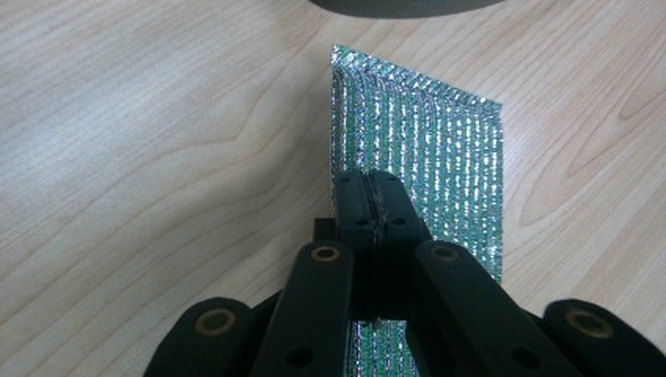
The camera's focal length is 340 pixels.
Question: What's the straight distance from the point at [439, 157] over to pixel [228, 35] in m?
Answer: 0.100 m

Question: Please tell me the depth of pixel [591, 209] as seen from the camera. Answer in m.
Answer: 0.180 m

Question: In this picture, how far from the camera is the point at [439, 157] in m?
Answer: 0.145 m

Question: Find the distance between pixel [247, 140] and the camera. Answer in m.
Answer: 0.138 m

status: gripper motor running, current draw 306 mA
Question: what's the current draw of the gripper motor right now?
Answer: the gripper motor is drawing 306 mA.

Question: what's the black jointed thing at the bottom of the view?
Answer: a robot gripper

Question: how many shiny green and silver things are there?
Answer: there's just one.

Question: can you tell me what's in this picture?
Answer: a black robot gripper is over a shiny, striped green and silver piece of material on a light wood-grain surface, with part of a dark object at the top edge.

